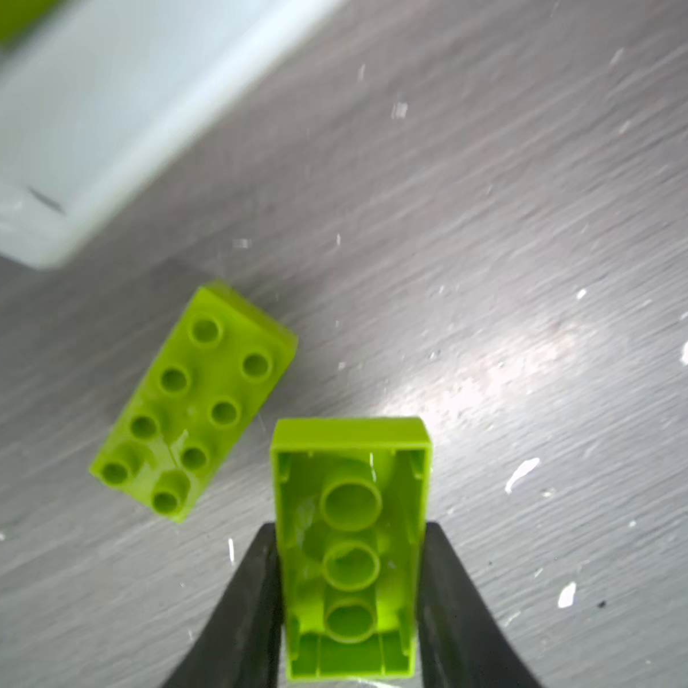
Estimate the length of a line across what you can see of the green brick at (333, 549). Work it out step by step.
Real size ≈ 3.0 cm
Edges: (279, 550), (421, 548)
Size in pixels = √((421 - 279)² + (550 - 548)²) = 142 px
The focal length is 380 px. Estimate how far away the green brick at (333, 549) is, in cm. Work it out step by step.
Depth = focal length × real size / size in pixels = 380 × 3.0 / 142 = 8.0 cm
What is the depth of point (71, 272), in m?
0.119
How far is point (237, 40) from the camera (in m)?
0.080
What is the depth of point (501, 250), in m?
0.127
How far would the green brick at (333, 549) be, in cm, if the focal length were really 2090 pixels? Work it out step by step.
Depth = focal length × real size / size in pixels = 2090 × 3.0 / 142 = 44.2 cm
